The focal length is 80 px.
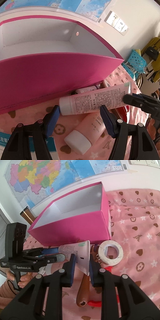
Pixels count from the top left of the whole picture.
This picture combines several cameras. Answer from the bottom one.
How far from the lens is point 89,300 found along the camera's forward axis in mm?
119

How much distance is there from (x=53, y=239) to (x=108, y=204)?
8.60 inches

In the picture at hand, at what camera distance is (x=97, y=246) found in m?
0.177

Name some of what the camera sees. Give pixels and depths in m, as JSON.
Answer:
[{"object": "tape roll", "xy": [110, 254], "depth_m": 0.168}]

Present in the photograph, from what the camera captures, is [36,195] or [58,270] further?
[36,195]

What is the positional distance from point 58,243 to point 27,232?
49.62 inches

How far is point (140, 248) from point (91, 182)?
1.106ft

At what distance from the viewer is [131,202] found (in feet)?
0.819

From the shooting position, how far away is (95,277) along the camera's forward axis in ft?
0.239

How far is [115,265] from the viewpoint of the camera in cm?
14.6

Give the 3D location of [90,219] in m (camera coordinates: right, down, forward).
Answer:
(0.019, -0.037, 0.133)

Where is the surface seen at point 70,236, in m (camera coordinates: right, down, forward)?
(-0.024, -0.009, 0.196)

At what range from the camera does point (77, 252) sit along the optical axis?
0.129 meters

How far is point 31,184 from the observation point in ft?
1.141

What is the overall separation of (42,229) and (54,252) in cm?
7.9

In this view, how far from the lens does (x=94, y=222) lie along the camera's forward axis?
137mm

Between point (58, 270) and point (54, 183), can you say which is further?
point (54, 183)

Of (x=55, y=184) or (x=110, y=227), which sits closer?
(x=110, y=227)
